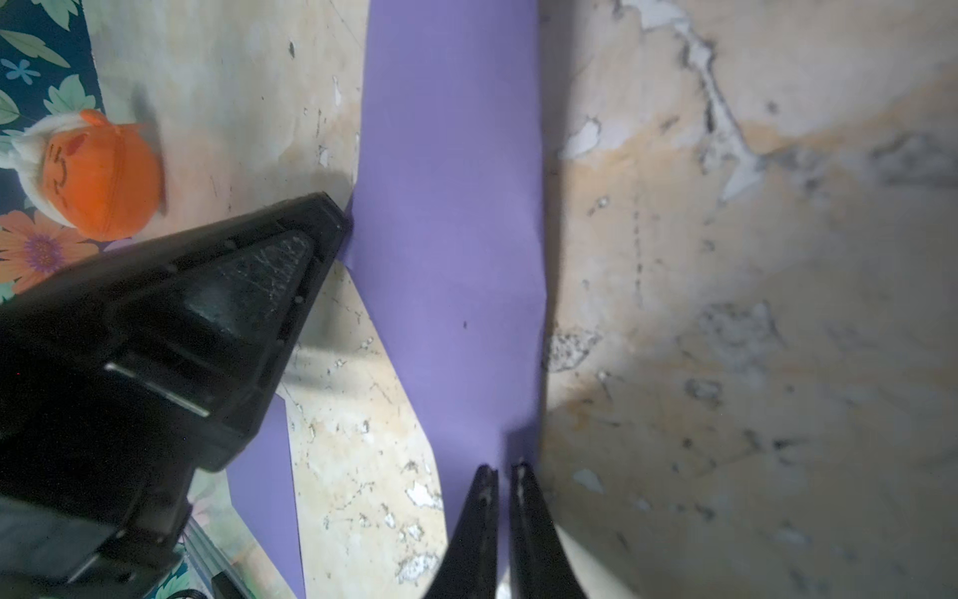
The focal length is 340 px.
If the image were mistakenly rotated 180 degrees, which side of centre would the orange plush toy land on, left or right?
Right.
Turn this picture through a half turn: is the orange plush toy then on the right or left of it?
Right.
